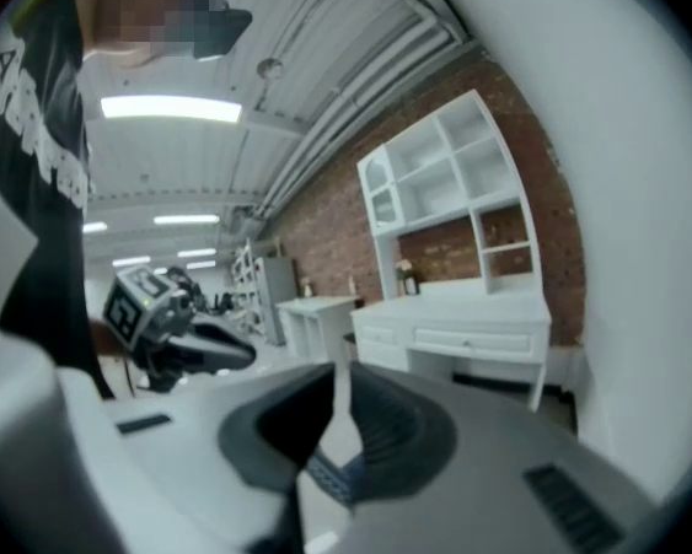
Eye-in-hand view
- depth of the desk near (467, 324) (m): 0.7
- distance between the desk near (467, 324) and pixel (360, 151) (m): 1.9
- shallower of pixel (424, 291) and pixel (360, 151): pixel (424, 291)
- depth of pixel (291, 198) (m): 3.0
- depth reading for pixel (470, 342) (m): 0.6
